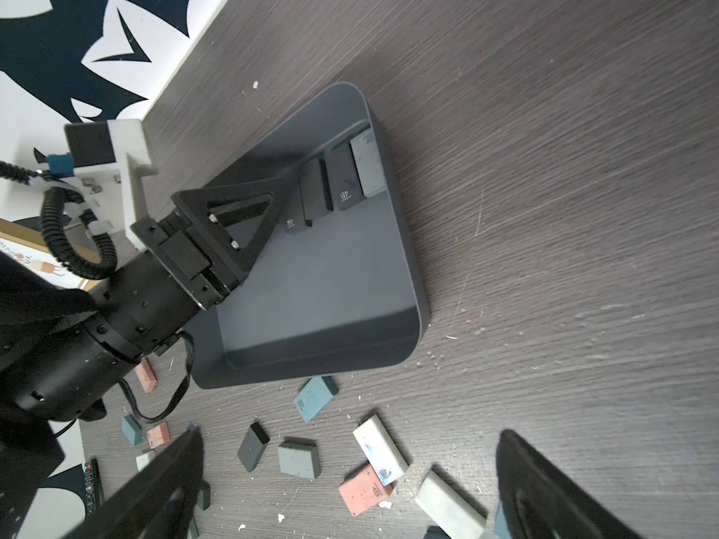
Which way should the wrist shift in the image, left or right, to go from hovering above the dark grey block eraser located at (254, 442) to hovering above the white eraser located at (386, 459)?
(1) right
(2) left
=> 1
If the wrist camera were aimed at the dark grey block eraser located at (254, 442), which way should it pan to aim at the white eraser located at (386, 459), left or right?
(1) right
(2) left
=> 1
